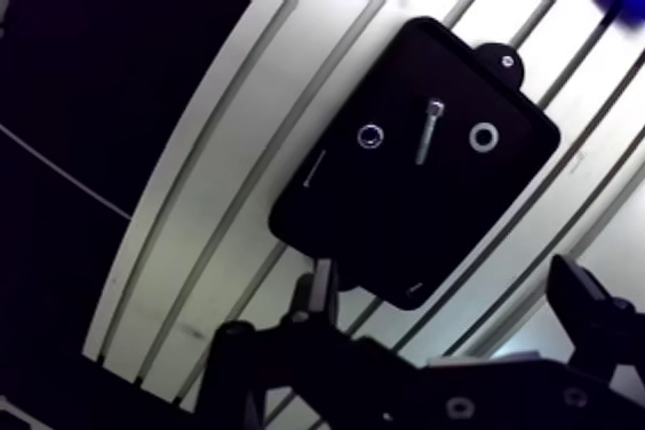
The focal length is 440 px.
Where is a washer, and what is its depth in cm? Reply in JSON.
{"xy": [484, 137], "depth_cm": 32.4}
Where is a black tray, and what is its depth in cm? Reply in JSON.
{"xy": [377, 229], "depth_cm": 34.8}
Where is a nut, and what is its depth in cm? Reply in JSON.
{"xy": [371, 137], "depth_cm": 31.7}
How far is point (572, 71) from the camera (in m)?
0.313
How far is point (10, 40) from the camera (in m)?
1.045
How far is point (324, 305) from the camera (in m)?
0.134
